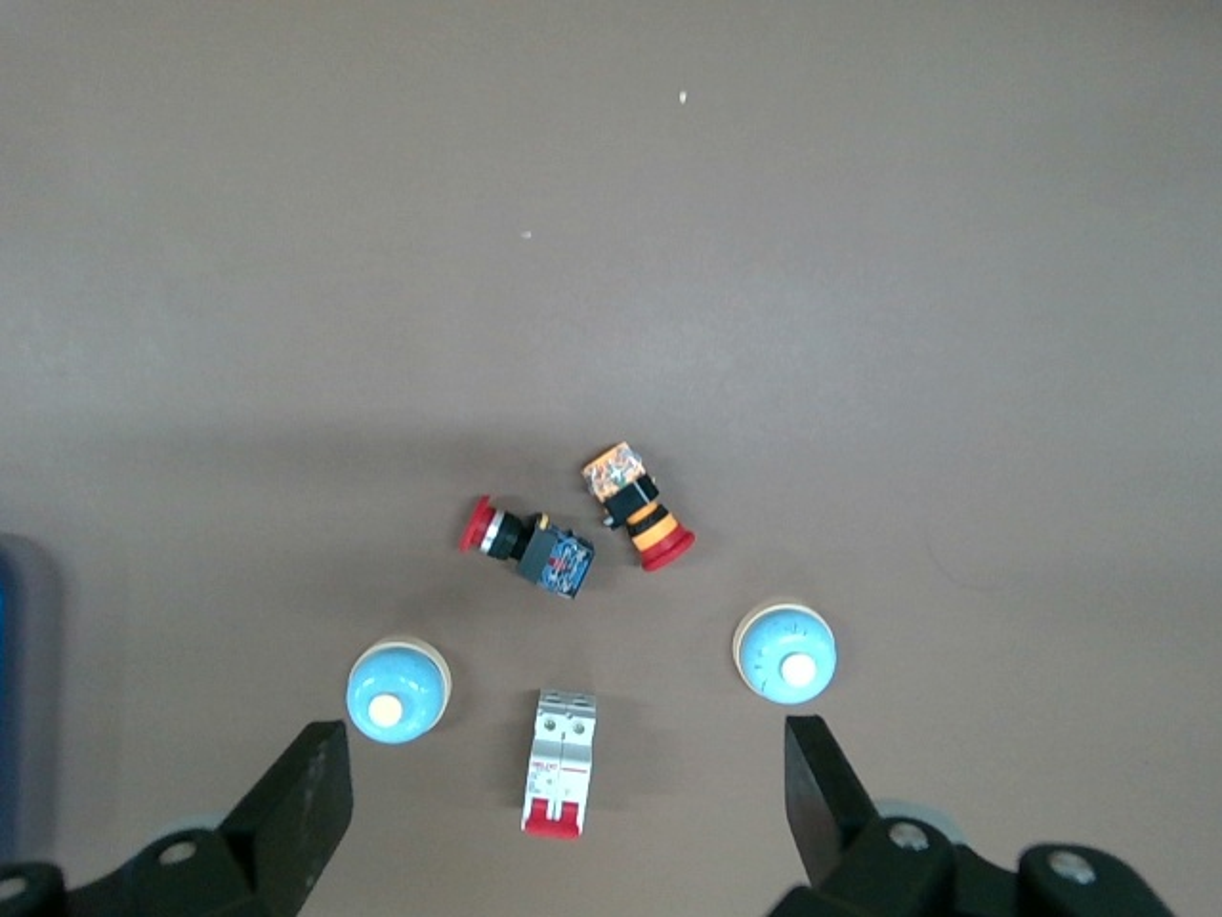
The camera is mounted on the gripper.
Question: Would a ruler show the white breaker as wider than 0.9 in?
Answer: Yes

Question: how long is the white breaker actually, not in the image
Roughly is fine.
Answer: 3 in

